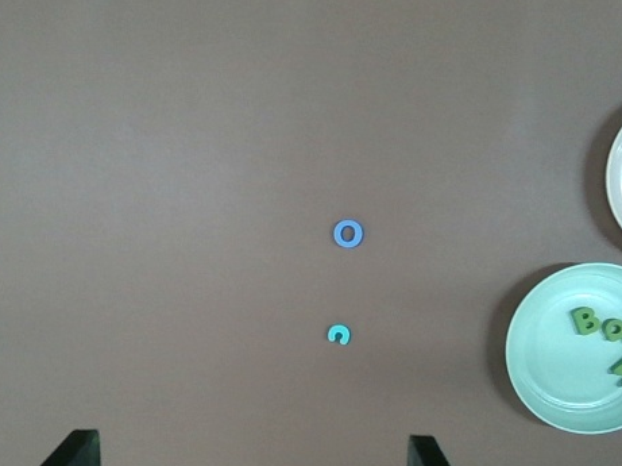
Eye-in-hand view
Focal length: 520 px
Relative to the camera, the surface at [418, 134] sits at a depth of 61.9 cm.
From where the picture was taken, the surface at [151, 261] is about 61.5 cm away.
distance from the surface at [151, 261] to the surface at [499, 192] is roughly 41.7 cm
